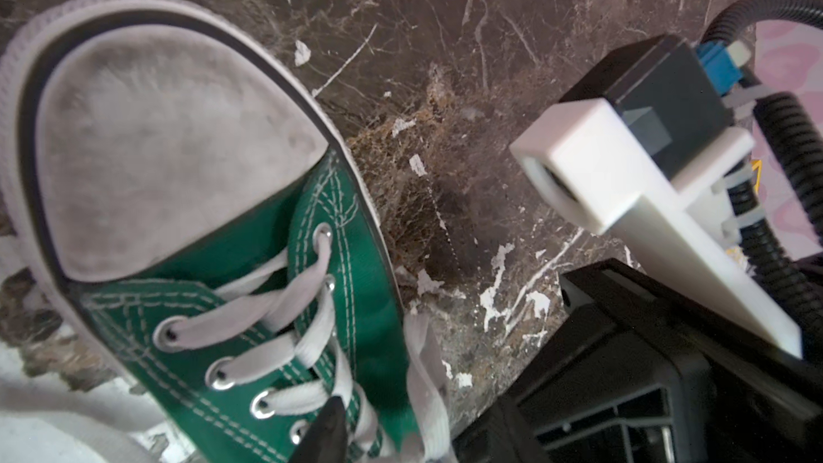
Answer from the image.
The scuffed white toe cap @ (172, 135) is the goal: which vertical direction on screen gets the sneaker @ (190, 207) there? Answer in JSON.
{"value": "up"}
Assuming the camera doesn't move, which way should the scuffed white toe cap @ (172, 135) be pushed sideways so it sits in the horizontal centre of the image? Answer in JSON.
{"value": "right"}
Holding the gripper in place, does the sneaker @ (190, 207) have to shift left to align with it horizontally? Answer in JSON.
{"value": false}
